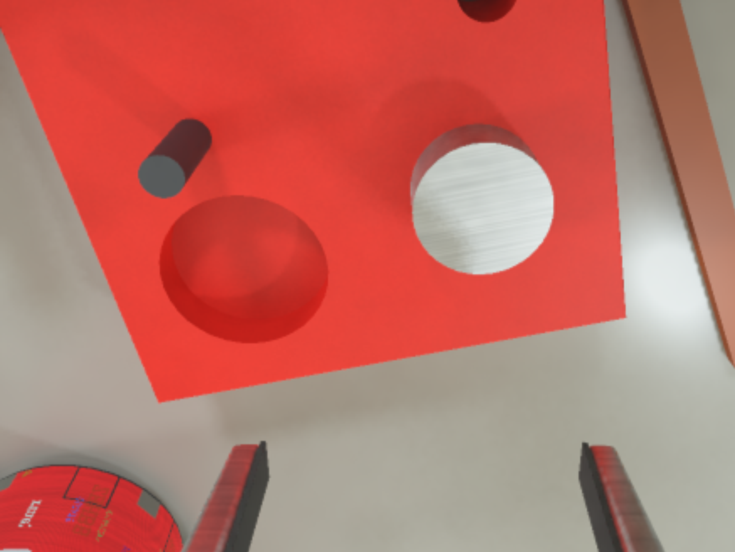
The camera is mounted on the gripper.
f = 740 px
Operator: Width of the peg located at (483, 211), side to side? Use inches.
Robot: 1.3 inches
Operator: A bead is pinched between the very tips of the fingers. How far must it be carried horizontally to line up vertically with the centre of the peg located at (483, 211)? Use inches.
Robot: 1.7 inches
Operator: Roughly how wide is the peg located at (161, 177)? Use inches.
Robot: 0.4 inches
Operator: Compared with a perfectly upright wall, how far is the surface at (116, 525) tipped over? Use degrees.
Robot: 0°
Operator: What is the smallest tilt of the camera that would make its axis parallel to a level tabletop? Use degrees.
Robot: 62°
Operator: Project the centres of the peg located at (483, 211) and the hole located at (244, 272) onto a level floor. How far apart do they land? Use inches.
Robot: 2.5 inches
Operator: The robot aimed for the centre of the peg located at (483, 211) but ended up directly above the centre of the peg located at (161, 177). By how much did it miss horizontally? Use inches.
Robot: 2.7 inches
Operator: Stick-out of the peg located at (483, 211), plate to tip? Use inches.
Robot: 0.6 inches
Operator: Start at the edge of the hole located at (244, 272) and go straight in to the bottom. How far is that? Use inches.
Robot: 0.5 inches
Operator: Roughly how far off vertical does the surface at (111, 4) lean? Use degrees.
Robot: 90°
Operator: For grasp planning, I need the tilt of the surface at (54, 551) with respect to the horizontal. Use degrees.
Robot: 90°
